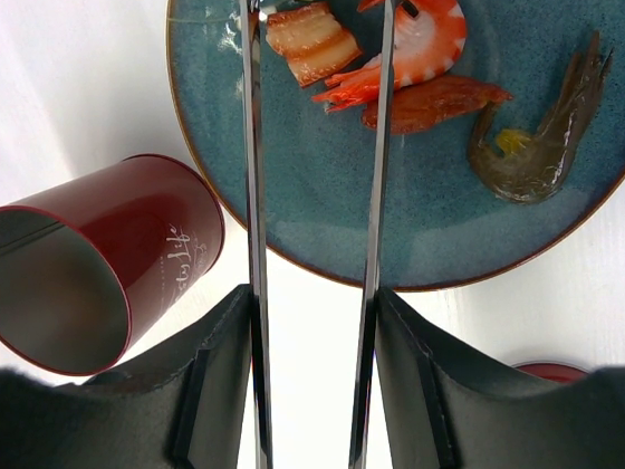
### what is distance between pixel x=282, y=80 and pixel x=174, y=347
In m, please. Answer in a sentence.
Going straight from pixel x=282, y=80 to pixel x=174, y=347 covers 0.161 meters.

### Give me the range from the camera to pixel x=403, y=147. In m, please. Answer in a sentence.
The camera is separated from pixel x=403, y=147 by 0.219 meters.

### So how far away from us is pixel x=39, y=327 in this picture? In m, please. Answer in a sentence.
The distance from the camera to pixel x=39, y=327 comes out to 0.219 meters.

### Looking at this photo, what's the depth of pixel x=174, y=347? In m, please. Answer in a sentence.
Pixel x=174, y=347 lies at roughly 0.092 meters from the camera.

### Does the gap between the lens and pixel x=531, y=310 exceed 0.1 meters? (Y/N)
Y.

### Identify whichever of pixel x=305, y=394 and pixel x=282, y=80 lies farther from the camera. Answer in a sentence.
Seen from the camera, of pixel x=305, y=394 and pixel x=282, y=80 the further one is pixel x=305, y=394.

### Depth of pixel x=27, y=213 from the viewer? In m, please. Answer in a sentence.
From the viewpoint of this photo, pixel x=27, y=213 is 0.210 meters away.

